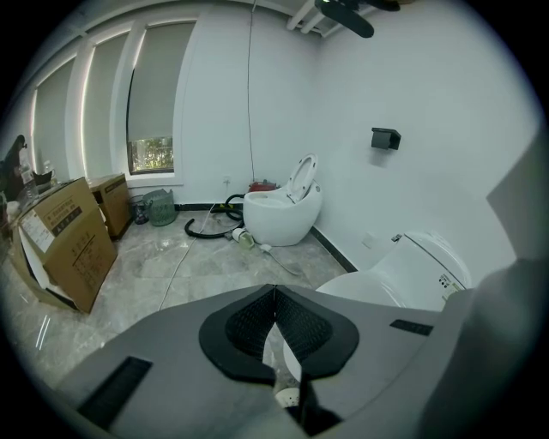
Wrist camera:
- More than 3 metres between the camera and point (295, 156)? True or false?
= false
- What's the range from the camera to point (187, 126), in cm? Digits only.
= 109
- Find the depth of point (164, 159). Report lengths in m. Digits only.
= 1.32
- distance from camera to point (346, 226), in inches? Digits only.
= 42
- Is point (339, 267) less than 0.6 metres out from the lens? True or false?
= false
